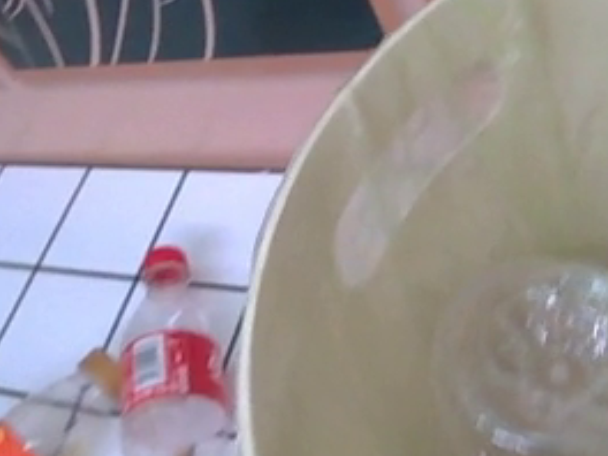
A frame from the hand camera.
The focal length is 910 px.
**Depth reading at the point at <362, 153>?
a) 26.5 centimetres
b) 38.5 centimetres
c) 55.9 centimetres
d) 18.2 centimetres**
a

**Okay, the point at <183, 47> versus the point at <422, 199>: which one's closer to the camera?
a) the point at <422, 199>
b) the point at <183, 47>**
a

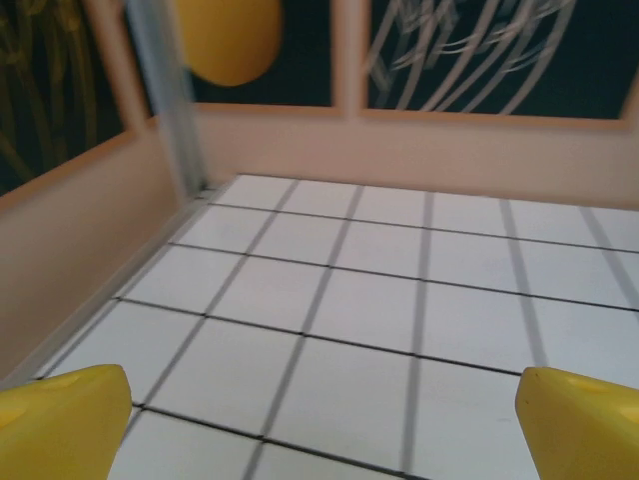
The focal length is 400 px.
**Depth reading at the point at <235, 265>?
a) 44.3 centimetres
b) 67.5 centimetres**
a

**Okay, the point at <515, 158> versus the point at <486, 347>: which one's closer to the camera?
a) the point at <515, 158>
b) the point at <486, 347>**
b

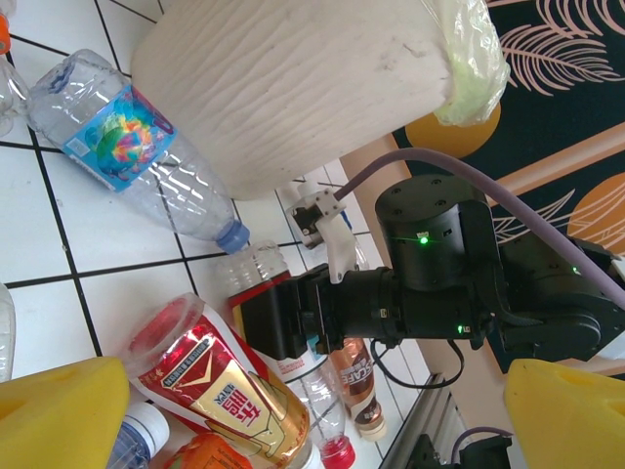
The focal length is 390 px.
**Depth reading at the point at <536, 192>?
a) 21.2 centimetres
b) 70.0 centimetres
c) 127.2 centimetres
d) 38.5 centimetres**
b

**Okay, the point at <279, 47> versus the point at <463, 224>: which one's closer to the camera?
a) the point at <463, 224>
b) the point at <279, 47>**
a

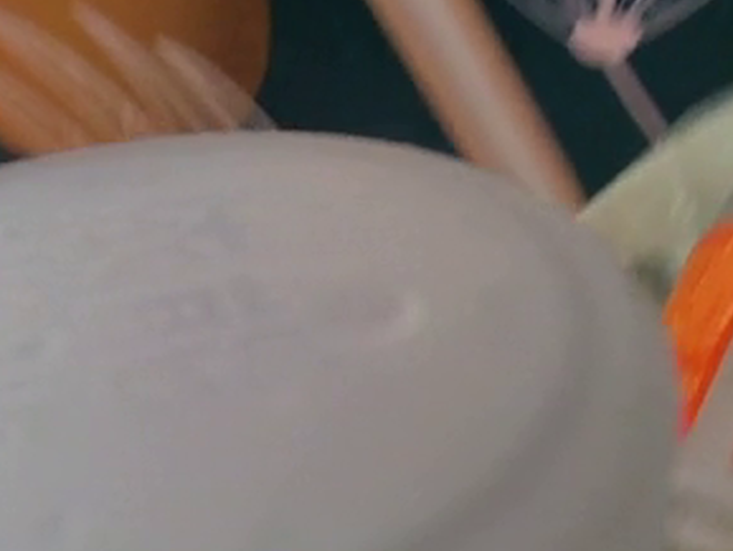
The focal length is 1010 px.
**Depth reading at the point at <693, 374>?
a) 15.4 centimetres
b) 9.1 centimetres
c) 5.3 centimetres
d) 26.1 centimetres**
d

